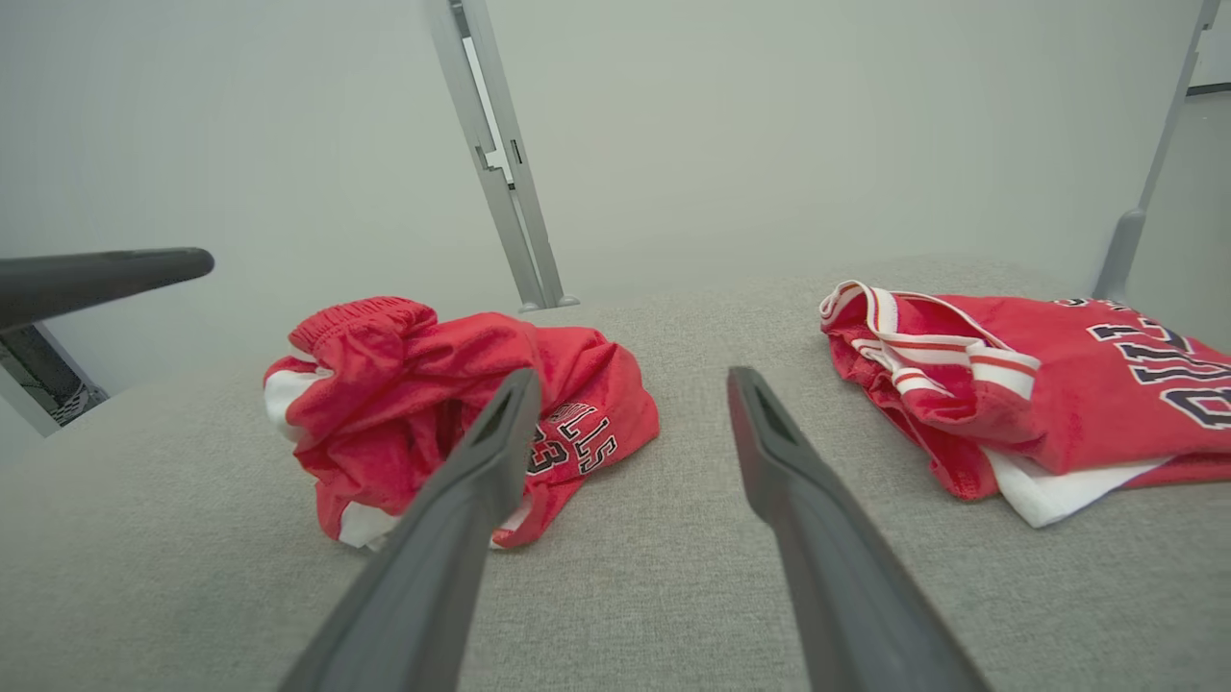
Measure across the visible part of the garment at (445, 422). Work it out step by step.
Real size ≈ 19.3 cm
Opposite edges: (272, 421), (658, 424)
Apparent size = √((658 - 272)² + (424 - 421)²) = 386 px
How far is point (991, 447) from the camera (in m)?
0.214
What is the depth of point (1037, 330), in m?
0.270
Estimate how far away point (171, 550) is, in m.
0.286
